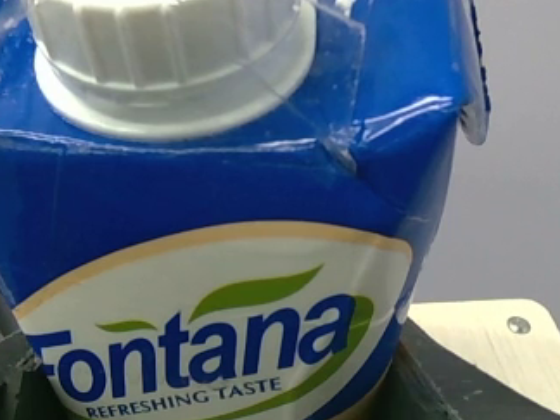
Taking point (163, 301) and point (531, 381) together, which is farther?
point (531, 381)

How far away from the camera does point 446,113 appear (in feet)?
0.229

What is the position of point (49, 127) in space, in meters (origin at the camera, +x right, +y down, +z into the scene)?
(-0.024, -0.009, 0.069)

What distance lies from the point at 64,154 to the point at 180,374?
0.115 feet

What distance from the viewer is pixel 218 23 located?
63 millimetres

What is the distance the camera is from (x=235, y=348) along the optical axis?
85 mm

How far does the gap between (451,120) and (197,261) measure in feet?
0.103

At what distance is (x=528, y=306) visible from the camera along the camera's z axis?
370 mm

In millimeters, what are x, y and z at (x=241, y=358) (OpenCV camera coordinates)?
(-5, 19, 87)

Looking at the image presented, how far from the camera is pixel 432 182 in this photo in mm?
74

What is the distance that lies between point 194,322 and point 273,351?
0.45 inches

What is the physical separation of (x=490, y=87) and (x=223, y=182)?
1.179 ft

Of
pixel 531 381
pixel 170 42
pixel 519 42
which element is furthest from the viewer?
pixel 519 42

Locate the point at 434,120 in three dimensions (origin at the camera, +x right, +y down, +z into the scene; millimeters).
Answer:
(16, -9, 69)

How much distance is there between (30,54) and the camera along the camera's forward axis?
0.248ft

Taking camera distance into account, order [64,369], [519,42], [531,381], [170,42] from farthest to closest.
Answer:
1. [519,42]
2. [531,381]
3. [64,369]
4. [170,42]

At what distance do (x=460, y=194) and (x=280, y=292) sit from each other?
0.380 m

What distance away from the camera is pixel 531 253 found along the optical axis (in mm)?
461

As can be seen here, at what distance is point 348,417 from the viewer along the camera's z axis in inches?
4.03

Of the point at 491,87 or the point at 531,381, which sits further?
the point at 491,87

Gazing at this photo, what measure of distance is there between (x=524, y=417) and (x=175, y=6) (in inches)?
2.37

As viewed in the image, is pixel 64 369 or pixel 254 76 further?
pixel 64 369

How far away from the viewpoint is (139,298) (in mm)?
79
